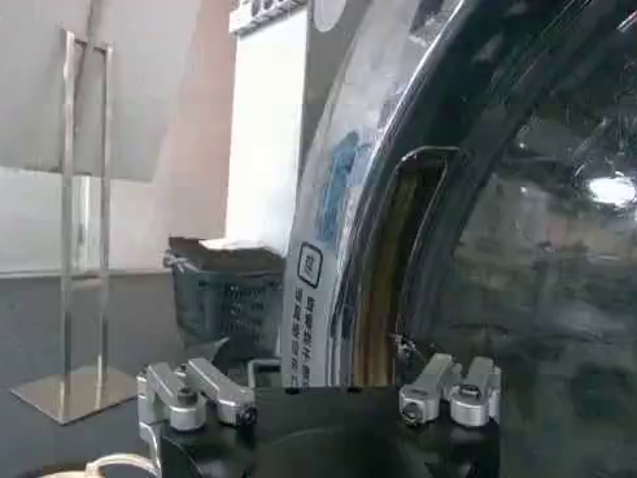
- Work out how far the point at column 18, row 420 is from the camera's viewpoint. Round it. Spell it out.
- one hundred eight centimetres
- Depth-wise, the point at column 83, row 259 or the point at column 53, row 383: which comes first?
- the point at column 53, row 383
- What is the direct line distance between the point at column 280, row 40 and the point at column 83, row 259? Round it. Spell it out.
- two hundred twenty-six centimetres
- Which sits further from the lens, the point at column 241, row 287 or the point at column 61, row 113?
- the point at column 241, row 287
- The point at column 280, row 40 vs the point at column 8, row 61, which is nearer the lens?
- the point at column 8, row 61
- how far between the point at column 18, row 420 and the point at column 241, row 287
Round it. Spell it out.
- seventy-five centimetres
